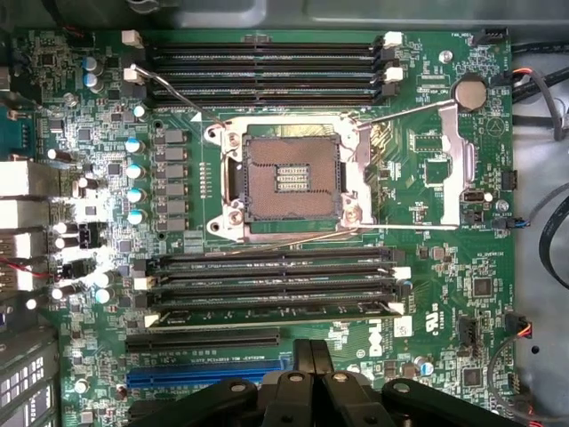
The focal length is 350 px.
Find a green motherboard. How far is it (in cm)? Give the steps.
Location: (263, 186)
Edges: (101, 227), (510, 212)
Size in the image = sqrt((510 - 101)**2 + (227 - 212)**2) = 409 px
Actual size ~ 25.7 cm
Depth = focal length * actual size / size in the image = 350 * 25.7 / 409 = 22.0 cm
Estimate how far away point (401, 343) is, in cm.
22.2
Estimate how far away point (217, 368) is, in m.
0.212
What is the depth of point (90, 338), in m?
0.210
